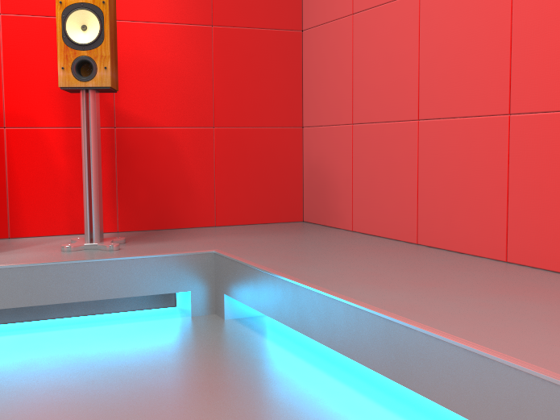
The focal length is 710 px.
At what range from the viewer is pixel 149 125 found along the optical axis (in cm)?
342

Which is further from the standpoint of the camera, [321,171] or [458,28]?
[321,171]

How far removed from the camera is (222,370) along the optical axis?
2097mm

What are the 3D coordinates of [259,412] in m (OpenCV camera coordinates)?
(-0.05, 0.50, 1.77)

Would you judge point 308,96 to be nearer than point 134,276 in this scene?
No

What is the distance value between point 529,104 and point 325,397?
3.86 ft

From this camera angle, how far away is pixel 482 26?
8.32 ft

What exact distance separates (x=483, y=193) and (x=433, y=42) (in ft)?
2.08

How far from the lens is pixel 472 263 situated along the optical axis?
247cm

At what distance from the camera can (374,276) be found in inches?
88.1

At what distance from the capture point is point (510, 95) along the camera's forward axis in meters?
2.43

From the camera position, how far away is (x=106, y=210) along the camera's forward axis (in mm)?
3367

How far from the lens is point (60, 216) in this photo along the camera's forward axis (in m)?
3.27

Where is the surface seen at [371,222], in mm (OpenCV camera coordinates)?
(407, 54, 3232)

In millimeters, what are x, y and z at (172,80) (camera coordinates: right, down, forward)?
(-526, -632, 3457)

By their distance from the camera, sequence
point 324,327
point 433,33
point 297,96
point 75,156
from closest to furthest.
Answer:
point 324,327 → point 433,33 → point 75,156 → point 297,96

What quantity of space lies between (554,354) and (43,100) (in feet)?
8.30

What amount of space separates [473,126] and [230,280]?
1.03m

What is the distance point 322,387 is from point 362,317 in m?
0.27

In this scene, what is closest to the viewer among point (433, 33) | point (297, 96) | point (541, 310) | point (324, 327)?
point (541, 310)

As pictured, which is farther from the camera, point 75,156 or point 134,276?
point 75,156

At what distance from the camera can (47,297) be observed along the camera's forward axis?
8.24 ft

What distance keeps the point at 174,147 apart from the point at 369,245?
1.14 m
